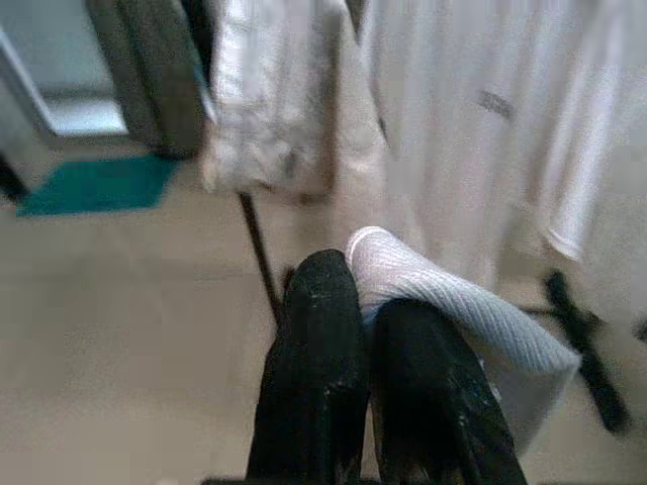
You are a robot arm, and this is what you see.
the spot at (308, 61) camera distance: 14.7 in
farthest of the spot at (331, 113) and the white garment at (481, 309): the spot at (331, 113)
less depth (the spot at (541, 294) vs the spot at (485, 70)): the spot at (485, 70)
